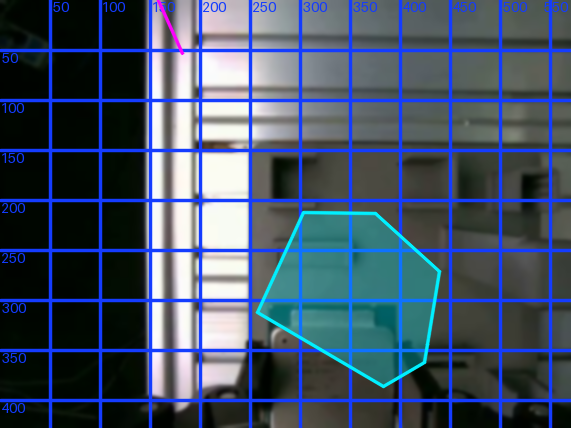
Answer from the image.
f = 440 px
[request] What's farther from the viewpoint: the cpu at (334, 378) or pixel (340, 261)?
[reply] Pixel (340, 261).
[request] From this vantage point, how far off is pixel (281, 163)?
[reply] Around 321 millimetres.
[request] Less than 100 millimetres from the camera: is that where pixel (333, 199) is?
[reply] No.
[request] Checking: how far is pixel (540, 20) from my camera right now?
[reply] Around 321 millimetres.
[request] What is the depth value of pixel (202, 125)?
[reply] Around 331 millimetres.
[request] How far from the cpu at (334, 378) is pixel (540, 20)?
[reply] Around 319 millimetres.
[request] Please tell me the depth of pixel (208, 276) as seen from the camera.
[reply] Around 334 millimetres.
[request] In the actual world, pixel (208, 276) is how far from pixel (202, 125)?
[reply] Around 113 millimetres.
